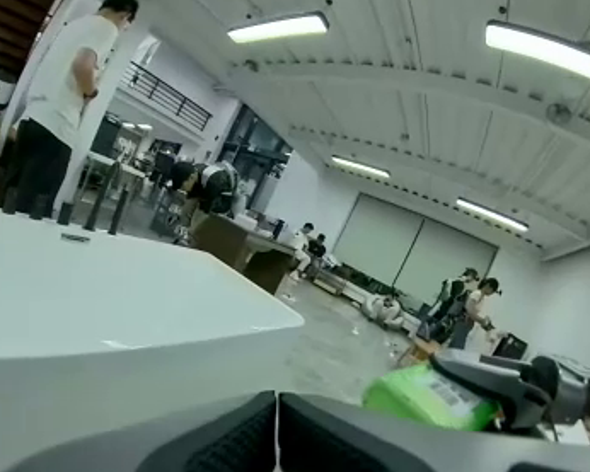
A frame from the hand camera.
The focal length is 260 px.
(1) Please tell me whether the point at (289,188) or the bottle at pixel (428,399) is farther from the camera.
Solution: The point at (289,188).
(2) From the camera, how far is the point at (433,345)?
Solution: 2.65 m.
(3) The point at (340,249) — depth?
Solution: 5.89 m.
